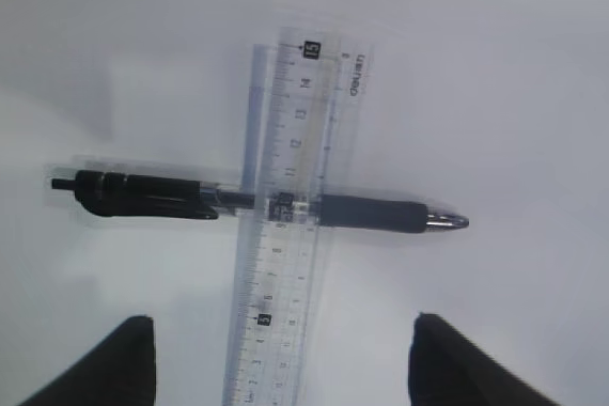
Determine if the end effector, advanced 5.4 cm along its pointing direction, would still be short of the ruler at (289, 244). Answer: Yes
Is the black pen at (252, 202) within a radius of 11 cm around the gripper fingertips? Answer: Yes
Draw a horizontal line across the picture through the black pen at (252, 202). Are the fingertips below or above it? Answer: Below
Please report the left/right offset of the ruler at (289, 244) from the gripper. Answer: Right 0.3 cm
